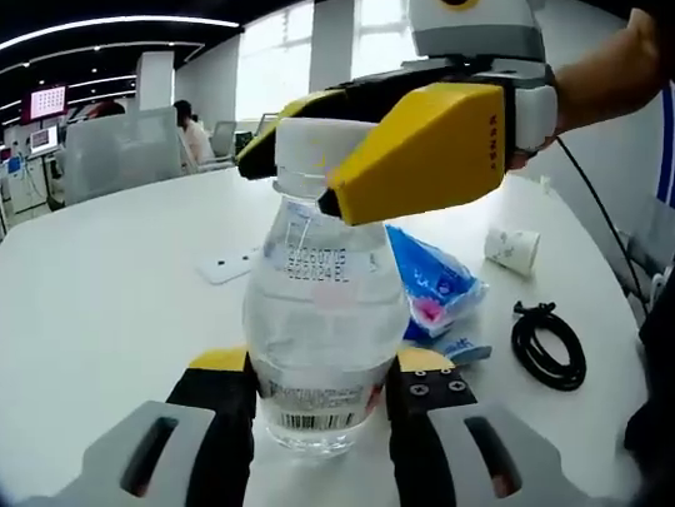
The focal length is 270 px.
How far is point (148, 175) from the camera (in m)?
0.749
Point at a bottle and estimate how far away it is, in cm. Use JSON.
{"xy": [326, 306], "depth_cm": 6.9}
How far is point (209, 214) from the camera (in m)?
0.492
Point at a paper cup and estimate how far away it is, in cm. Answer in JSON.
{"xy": [508, 247], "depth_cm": 33.0}
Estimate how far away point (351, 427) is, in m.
0.091
